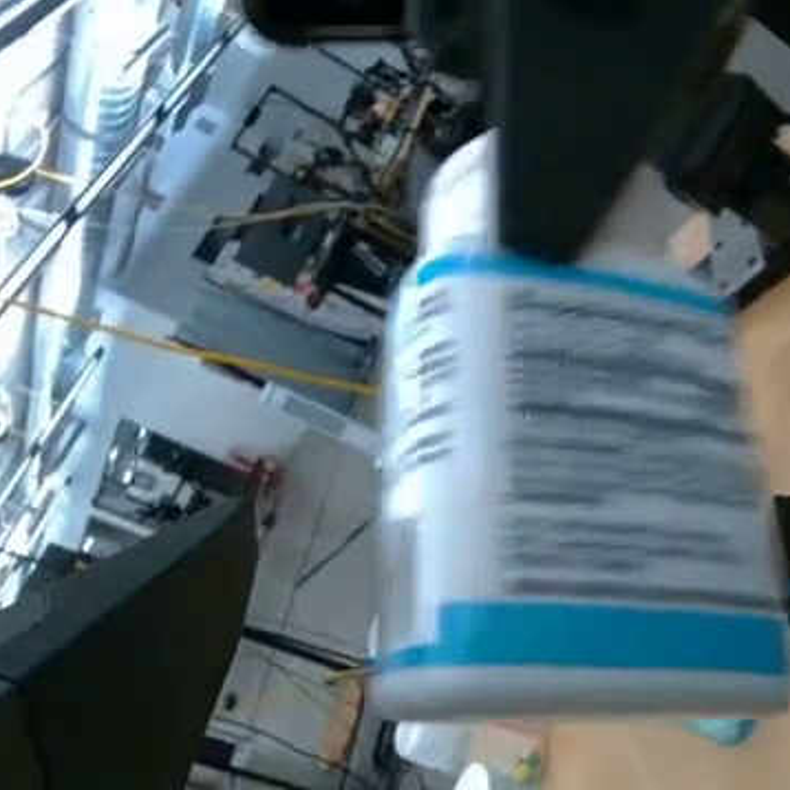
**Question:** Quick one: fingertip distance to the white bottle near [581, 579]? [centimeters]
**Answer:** 2.6 cm.

